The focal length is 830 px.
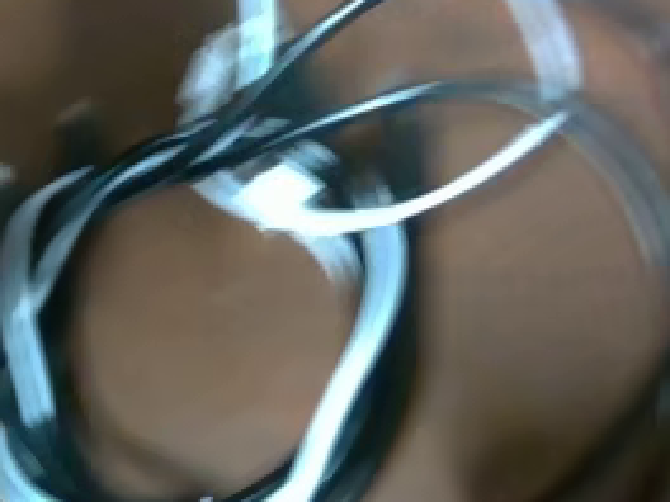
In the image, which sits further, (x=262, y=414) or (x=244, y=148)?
(x=244, y=148)

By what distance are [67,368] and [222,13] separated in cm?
11.3

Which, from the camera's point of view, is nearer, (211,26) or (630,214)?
(630,214)

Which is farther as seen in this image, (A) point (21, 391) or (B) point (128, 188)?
(B) point (128, 188)

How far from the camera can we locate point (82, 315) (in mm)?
211

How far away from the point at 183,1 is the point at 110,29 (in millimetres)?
24

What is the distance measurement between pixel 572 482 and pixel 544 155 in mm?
77

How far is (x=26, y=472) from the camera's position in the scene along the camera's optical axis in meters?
0.194

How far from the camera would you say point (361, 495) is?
7.21 inches

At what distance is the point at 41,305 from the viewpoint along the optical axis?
20.9 cm

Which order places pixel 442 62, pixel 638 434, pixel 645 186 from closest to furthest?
pixel 638 434
pixel 645 186
pixel 442 62

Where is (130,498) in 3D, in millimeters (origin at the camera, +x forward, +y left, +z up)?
(190, 49, -60)

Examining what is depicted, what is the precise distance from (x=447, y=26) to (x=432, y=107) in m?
0.025

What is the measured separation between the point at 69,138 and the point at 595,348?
5.92 inches

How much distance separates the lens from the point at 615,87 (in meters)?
0.215

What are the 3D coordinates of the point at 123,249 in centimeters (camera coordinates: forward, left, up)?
(21.8, 5.7, 0.1)

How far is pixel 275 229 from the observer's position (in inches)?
8.40

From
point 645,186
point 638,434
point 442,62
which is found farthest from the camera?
point 442,62

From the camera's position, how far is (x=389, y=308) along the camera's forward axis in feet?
0.649

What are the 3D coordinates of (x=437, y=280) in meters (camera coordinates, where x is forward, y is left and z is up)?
(0.202, -0.023, -0.007)

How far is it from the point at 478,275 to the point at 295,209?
1.84 inches

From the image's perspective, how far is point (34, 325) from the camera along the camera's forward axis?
0.674 feet

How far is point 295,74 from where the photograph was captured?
0.230 meters
